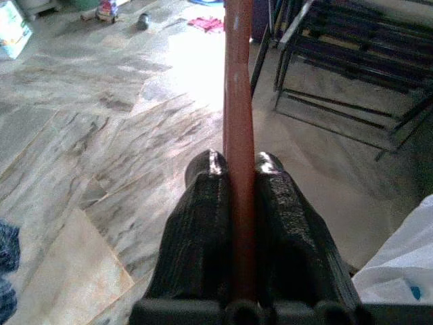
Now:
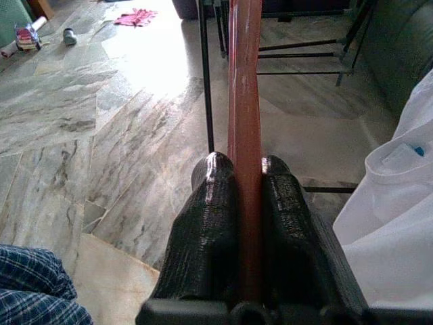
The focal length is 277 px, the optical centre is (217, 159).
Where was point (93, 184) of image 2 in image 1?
[105, 164]
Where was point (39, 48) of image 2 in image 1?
[113, 22]
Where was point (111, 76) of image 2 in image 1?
[165, 70]
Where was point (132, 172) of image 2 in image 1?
[144, 168]
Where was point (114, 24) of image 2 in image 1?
[187, 23]
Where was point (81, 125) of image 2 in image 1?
[119, 105]
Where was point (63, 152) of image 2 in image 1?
[92, 124]
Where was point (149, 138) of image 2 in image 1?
[174, 141]
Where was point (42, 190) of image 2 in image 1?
[59, 151]
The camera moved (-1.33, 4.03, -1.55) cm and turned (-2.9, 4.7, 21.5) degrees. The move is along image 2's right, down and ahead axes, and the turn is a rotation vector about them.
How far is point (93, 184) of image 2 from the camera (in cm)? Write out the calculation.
Match in image 1: (105, 164)
Lens distortion: small
With the camera's turn undone = (105, 164) rotated by (2.9, -4.7, -21.5) degrees = (86, 197)
Parallax in y = 197 - 184 = 13 px
Pixels from centre = 197 - 159 = 38 px
Depth = (focal length * move down - pixels from centre * move ahead) / parallax = (277 * 4.03 - 38 * (-1.55)) / 13 = (1116.31 - (-58.9)) / 13 = 1175.21 / 13 = 90.4 cm
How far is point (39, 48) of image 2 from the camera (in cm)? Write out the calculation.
Match in image 1: (113, 22)
Lens distortion: small
With the camera's turn undone = (113, 22) rotated by (2.9, -4.7, -21.5) degrees = (34, 54)
Parallax in y = 54 - 48 = 6 px, too small to triangulate
Depth by eye: about 153.4 cm
